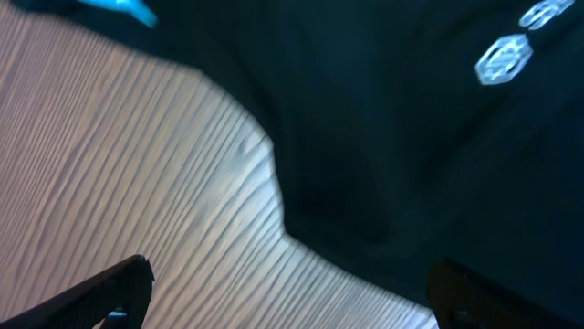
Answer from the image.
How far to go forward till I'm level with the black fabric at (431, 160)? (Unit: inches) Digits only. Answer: 3.6
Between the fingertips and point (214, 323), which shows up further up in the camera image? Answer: the fingertips
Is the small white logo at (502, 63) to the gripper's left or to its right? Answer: right
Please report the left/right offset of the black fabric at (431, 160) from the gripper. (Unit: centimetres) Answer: right by 8.5
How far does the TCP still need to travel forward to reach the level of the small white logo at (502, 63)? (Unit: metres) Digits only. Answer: 0.097
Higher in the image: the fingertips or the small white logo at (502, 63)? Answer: the small white logo at (502, 63)
